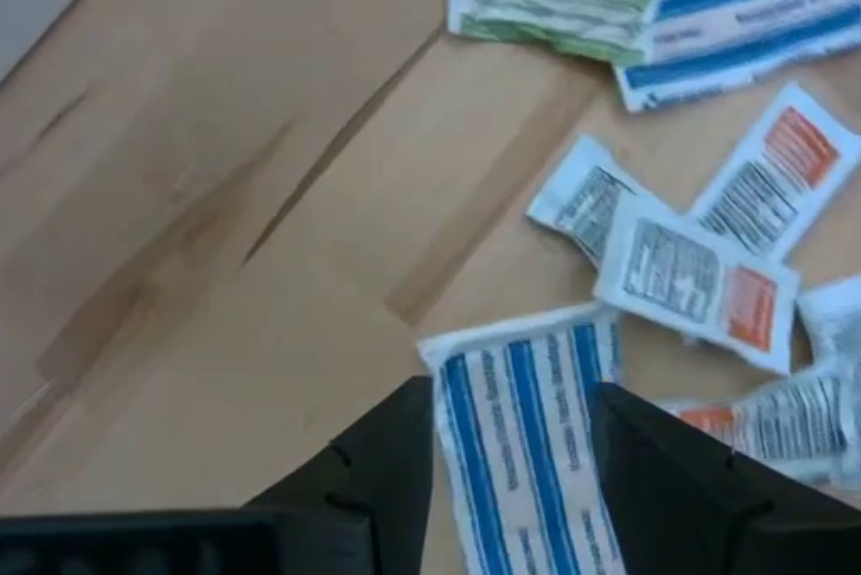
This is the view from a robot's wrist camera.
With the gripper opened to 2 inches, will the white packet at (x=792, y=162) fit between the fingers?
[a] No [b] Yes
[b] Yes
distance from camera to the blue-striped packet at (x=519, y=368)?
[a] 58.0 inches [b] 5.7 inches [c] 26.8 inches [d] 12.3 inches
[b] 5.7 inches
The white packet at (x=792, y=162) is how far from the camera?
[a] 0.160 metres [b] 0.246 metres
[a] 0.160 metres
